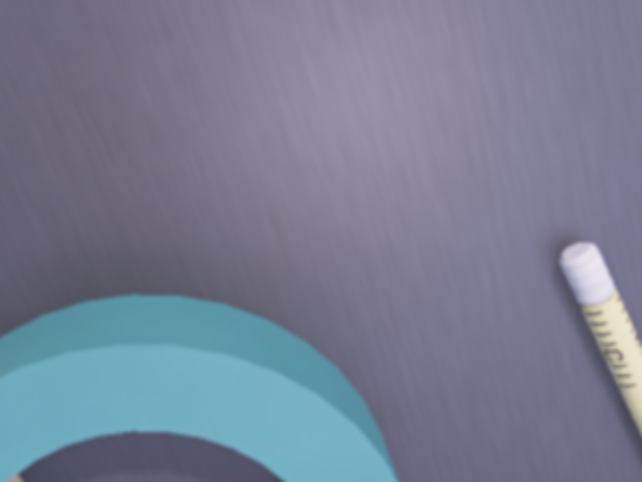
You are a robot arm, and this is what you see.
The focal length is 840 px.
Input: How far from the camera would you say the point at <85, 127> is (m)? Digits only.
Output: 0.160
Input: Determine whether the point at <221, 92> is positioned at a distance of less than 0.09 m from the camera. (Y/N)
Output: N
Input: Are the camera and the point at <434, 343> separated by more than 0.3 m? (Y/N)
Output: N
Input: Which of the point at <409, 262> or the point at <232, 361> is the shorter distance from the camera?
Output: point at <232, 361>
